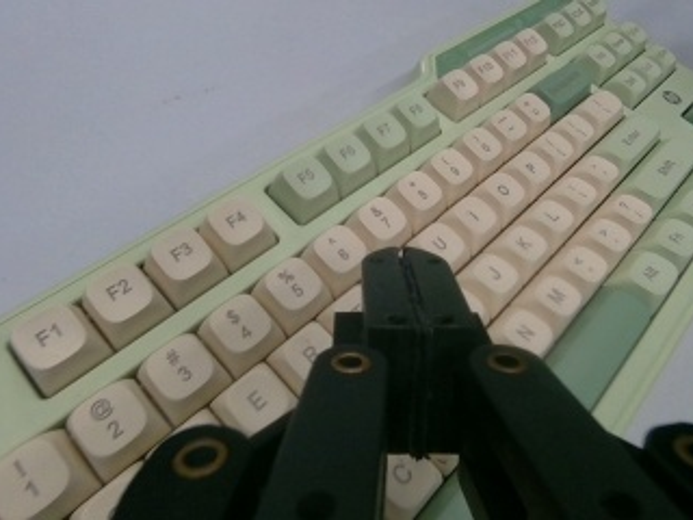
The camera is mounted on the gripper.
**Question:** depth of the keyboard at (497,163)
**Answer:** 18.3 centimetres

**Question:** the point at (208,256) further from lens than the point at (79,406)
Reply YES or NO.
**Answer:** YES

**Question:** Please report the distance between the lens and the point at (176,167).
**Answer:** 20.5 centimetres

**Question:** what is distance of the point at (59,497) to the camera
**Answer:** 10.2 centimetres

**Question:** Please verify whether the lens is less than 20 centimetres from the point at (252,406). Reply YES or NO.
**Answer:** YES

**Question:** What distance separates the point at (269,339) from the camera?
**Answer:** 13.0 centimetres

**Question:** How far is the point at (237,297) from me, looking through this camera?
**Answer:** 13.1 centimetres

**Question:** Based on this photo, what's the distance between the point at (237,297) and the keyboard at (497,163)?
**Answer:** 11.3 centimetres

